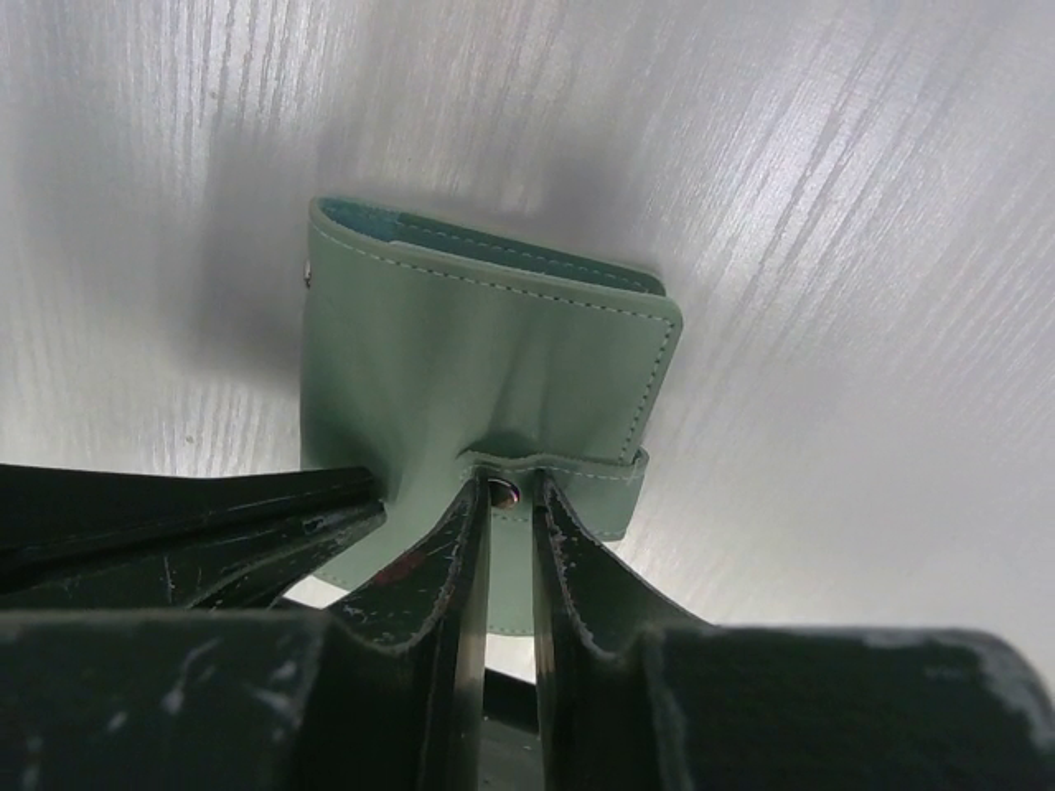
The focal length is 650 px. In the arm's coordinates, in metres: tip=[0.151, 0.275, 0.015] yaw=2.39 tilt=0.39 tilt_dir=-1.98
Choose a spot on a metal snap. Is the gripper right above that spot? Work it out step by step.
Metal snap: pixel (503, 493)
Going straight down, the gripper lands at: (516, 466)
Error right in the image ≈ -0.001 m
Error up in the image ≈ 0.002 m
Image right, in the arm's axes = (cos(yaw), sin(yaw)) = (cos(2.39), sin(2.39)) = (-0.731, 0.683)
Image up, in the arm's axes = (-sin(yaw), cos(yaw)) = (-0.683, -0.731)
Move = error right · image right + error up · image up = -0.001 · (-0.731, 0.683) + 0.002 · (-0.683, -0.731) = (-0.001, -0.002) m
New position = tip + move = (0.151, 0.275) + (-0.001, -0.002) = (0.150, 0.273) m
Distance to move = √((-0.001)² + (-0.002)²) = 0.002 m
Lined up (within 0.02 m)? 0.002 < 0.02, so yes
